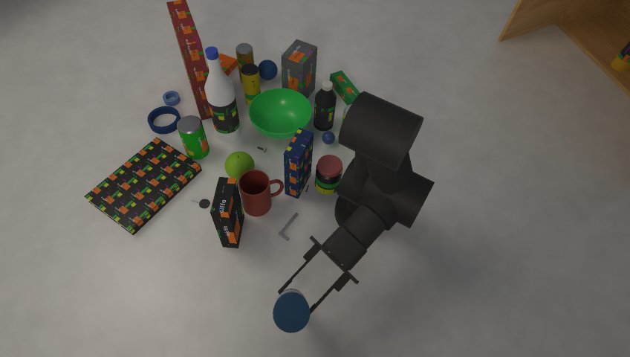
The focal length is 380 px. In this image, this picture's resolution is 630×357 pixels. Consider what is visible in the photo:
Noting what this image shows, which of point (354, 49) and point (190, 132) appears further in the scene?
point (354, 49)

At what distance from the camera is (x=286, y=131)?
1175 millimetres

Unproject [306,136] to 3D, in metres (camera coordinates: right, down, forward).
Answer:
(-0.021, -0.103, 0.934)

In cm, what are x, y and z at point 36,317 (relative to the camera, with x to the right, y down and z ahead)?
(-61.7, 30.8, 84.2)

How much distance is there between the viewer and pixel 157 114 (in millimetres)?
1182

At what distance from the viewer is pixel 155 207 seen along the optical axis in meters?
0.984

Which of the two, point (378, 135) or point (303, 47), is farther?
point (303, 47)

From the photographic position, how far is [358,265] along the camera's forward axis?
3.108ft

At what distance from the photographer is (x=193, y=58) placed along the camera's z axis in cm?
100.3

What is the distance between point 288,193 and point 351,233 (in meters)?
0.342

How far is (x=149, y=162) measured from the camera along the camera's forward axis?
1.056 m

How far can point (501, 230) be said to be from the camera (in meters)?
1.021

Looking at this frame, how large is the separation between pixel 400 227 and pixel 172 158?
2.147 ft

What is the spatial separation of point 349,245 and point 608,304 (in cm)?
69.5

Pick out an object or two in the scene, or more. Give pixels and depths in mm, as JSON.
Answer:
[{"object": "jar", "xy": [328, 174], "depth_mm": 977}, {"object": "bottle", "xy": [291, 311], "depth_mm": 611}, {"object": "ball", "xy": [267, 70], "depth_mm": 1252}]

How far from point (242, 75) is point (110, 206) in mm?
514

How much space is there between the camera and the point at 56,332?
82.7cm

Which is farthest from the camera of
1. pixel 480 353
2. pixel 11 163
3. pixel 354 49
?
pixel 354 49
